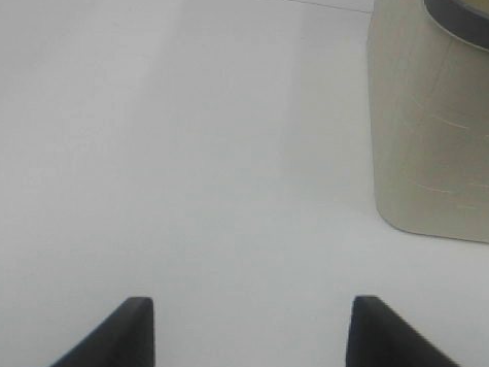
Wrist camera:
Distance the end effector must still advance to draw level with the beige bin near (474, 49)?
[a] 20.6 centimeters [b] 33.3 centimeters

[a] 20.6 centimeters

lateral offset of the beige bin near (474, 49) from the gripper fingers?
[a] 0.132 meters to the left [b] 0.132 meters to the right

[b] 0.132 meters to the right

